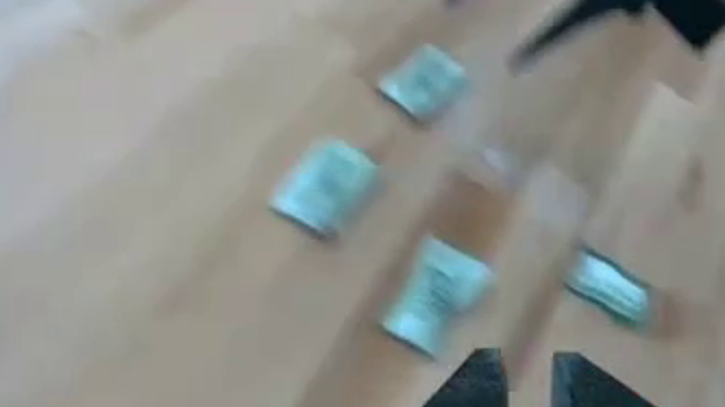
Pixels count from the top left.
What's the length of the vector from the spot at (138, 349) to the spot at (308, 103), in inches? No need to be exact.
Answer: 6
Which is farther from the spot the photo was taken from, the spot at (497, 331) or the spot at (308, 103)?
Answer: spot at (308, 103)
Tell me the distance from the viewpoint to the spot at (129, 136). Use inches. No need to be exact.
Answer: 14
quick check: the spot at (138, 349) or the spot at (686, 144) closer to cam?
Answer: spot at (138, 349)
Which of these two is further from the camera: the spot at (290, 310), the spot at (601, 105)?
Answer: spot at (601, 105)
